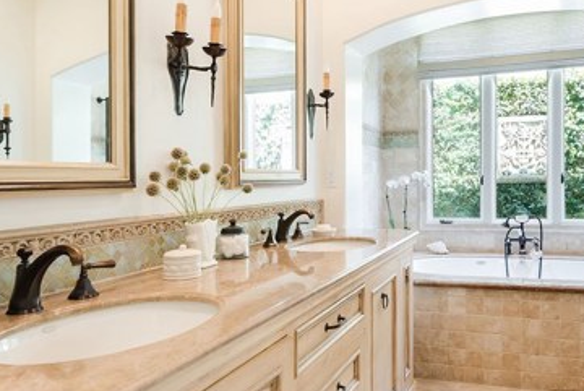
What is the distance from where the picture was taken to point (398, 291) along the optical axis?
2088mm

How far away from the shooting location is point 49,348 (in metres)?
1.06

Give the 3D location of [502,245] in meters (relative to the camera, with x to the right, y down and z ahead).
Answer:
(1.83, 0.44, 3.81)

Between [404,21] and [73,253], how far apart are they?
2.25m

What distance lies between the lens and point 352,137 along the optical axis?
9.41 feet

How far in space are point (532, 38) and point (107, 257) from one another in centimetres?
366

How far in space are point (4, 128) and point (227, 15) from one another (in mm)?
1021

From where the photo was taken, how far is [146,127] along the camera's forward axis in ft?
5.19

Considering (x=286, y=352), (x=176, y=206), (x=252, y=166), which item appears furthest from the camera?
(x=252, y=166)

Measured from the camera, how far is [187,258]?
4.66 ft

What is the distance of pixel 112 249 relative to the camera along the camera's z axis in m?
1.44

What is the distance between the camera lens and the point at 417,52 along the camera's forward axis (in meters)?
4.11

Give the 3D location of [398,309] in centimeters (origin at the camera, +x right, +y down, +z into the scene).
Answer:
(49, 52, 210)

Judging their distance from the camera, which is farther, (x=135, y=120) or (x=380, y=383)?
(x=380, y=383)

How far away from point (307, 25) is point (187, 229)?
1.56 meters

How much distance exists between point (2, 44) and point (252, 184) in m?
1.06

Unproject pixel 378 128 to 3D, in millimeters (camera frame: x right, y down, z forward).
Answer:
(818, -617, 4221)

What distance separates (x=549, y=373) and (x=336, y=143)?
178cm

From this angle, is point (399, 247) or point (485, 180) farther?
point (485, 180)

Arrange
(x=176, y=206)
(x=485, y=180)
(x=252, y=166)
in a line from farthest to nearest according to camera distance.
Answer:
(x=485, y=180) > (x=252, y=166) > (x=176, y=206)

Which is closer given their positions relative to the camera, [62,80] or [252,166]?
[62,80]

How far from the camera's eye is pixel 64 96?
1.32 m

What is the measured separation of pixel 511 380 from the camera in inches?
98.3
